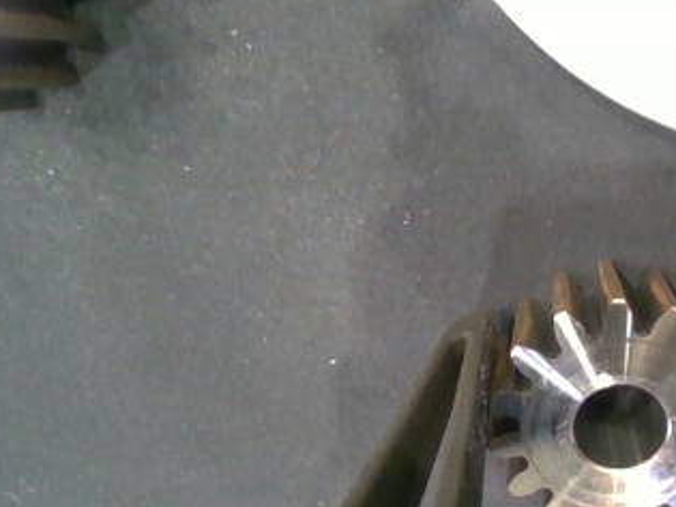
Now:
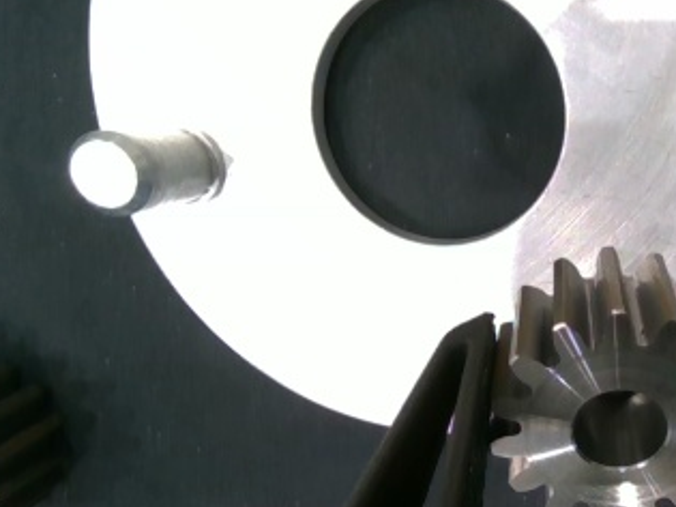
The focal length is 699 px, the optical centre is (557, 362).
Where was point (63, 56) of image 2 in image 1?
out of view
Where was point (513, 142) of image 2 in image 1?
out of view
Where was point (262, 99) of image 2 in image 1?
out of view
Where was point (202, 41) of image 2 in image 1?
out of view
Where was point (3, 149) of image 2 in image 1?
out of view
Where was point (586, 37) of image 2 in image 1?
out of view
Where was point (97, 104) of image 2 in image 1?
out of view
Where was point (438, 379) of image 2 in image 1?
on the gripper
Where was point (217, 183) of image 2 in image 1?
out of view
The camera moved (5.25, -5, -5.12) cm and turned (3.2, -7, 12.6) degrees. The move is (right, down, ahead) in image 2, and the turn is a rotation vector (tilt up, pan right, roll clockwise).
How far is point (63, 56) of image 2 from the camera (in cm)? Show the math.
Match in image 1: out of view, so can't triangulate
Depth ≈ 13.8 cm
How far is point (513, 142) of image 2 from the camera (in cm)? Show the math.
Match in image 1: out of view, so can't triangulate
Depth ≈ 14.2 cm
